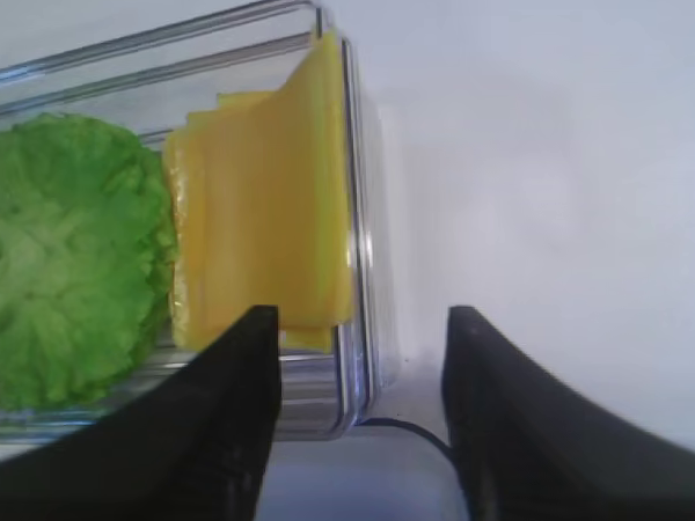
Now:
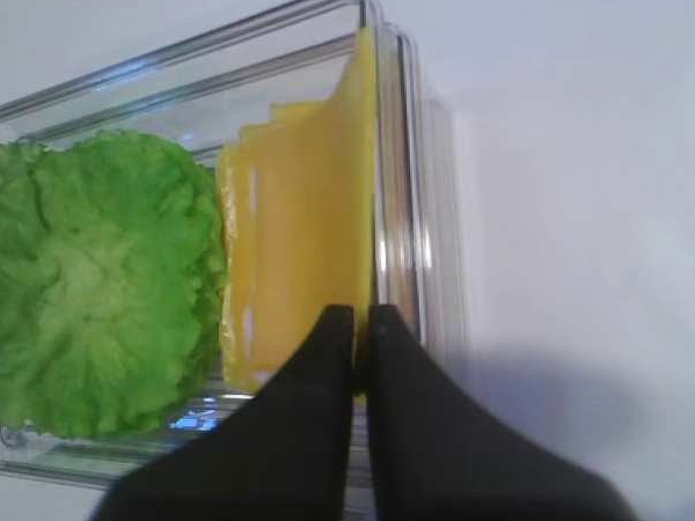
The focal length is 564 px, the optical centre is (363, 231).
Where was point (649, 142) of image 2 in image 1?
[539, 135]
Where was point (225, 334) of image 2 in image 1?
[176, 303]
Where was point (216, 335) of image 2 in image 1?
[165, 304]
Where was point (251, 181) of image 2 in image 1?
[201, 162]
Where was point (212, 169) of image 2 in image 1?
[159, 152]
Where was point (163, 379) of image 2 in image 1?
[115, 346]
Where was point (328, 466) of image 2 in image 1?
on the gripper
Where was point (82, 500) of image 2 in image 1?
hidden
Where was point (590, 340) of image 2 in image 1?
[495, 296]
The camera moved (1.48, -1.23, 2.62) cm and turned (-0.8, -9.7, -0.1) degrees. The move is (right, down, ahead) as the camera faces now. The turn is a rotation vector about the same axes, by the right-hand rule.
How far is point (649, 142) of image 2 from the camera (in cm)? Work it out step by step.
Match in image 1: (539, 135)
Lens distortion: small
With the camera's turn undone = (539, 135) rotated by (0.8, 9.7, 0.1) degrees = (652, 120)
Parallax in y = 120 - 142 = -22 px
Pixels from centre = 120 - 231 = -111 px
Depth = (focal length × move down - pixels from centre × move ahead) / parallax = (564 × (-1.23) - (-111) × 2.62) / (-22) = (-693.72 - (-290.82)) / (-22) = -402.9 / (-22) = 18.3 cm
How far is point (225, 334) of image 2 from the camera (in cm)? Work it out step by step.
Match in image 1: (176, 303)
Lens distortion: small
With the camera's turn undone = (176, 303) rotated by (0.8, 9.7, 0.1) degrees = (277, 292)
Parallax in x = 277 - 225 = 52 px
Pixels from centre = 277 - 363 = -86 px
Depth = (focal length × move right - pixels from centre × move ahead) / parallax = (564 × 1.48 - (-86) × 2.62) / 52 = (834.72 - (-225.32)) / 52 = 1060.04 / 52 = 20.4 cm
